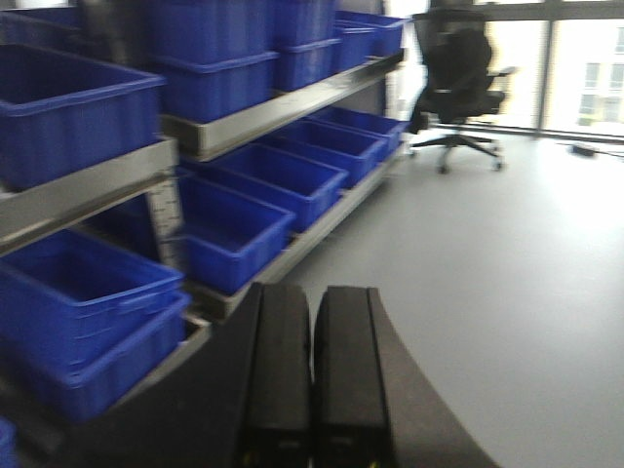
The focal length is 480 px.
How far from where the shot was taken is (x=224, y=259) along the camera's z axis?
1497mm

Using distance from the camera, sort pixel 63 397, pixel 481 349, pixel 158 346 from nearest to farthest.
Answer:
pixel 63 397 → pixel 158 346 → pixel 481 349

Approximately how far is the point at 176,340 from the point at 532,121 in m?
3.23

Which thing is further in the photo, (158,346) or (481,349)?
(481,349)

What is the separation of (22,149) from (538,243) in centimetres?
202.6

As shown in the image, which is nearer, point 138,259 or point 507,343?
point 138,259

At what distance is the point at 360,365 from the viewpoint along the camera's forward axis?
89 mm

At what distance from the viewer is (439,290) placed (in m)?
1.86

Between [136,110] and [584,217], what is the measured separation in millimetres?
2145

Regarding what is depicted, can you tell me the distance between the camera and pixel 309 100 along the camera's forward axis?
6.065 feet

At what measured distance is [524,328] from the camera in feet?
5.32

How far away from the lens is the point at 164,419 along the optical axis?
2.78 inches

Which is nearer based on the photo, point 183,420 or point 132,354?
point 183,420

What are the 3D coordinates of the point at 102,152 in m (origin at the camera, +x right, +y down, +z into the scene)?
(-0.441, -0.133, 1.078)

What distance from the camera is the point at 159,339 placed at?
123.1 centimetres

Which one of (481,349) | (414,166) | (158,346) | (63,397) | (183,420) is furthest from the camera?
(414,166)

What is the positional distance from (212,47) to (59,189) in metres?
0.58

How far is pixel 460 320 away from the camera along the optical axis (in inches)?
66.26

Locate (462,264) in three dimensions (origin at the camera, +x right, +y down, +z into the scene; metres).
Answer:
(0.673, 0.218, 2.016)

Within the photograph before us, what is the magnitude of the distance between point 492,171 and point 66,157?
260.6 centimetres

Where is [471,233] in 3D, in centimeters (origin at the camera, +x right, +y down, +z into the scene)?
(79.7, 9.9, 226.3)

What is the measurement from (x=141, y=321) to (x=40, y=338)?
25.0 cm

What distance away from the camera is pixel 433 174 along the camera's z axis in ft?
9.91
